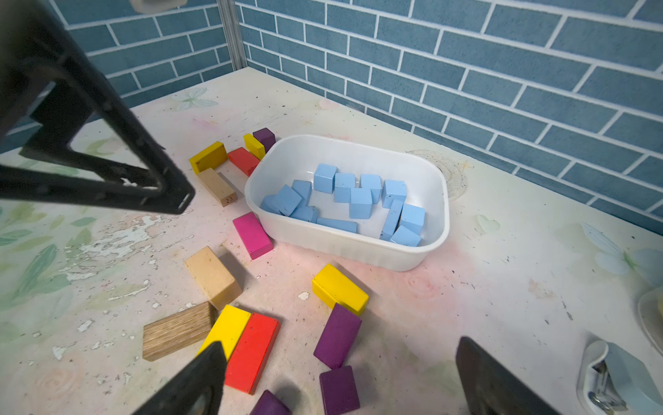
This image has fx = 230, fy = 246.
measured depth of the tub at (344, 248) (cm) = 27.8
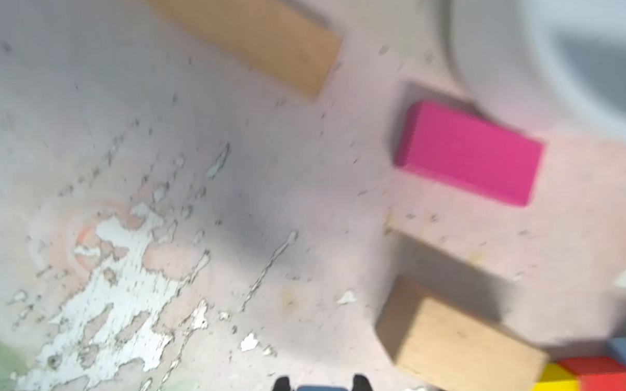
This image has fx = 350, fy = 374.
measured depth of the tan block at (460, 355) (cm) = 14.1
